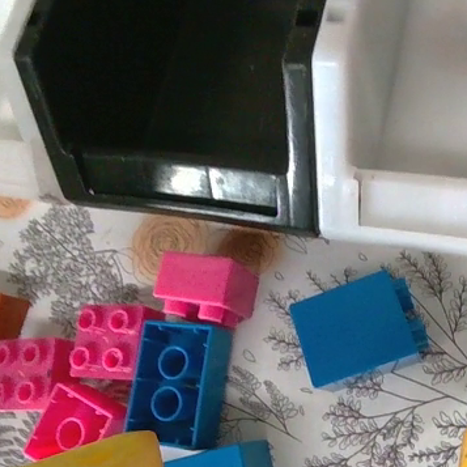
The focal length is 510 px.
In a frame centered on the blue brick seen at (177, 395) with image x pointing right, is the x coordinate of the blue lego seen at (357, 327) negative or positive?
positive
Pushing the blue lego seen at (357, 327) in a straight line until it touches the blue brick seen at (177, 395): which way does the blue lego seen at (357, 327) travel in the camera's view, right or left?
left
